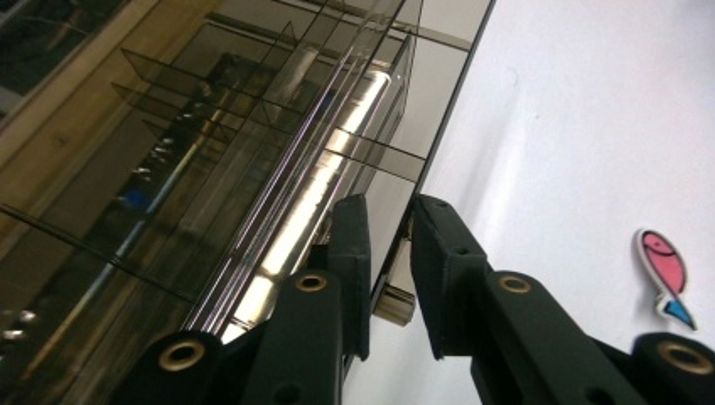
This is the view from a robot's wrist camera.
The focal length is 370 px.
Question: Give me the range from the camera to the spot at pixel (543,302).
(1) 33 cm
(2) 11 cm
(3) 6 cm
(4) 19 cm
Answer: 3

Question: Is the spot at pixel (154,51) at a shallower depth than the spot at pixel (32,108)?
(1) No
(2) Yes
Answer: 1

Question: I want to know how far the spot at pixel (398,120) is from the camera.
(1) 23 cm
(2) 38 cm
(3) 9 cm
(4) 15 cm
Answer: 1

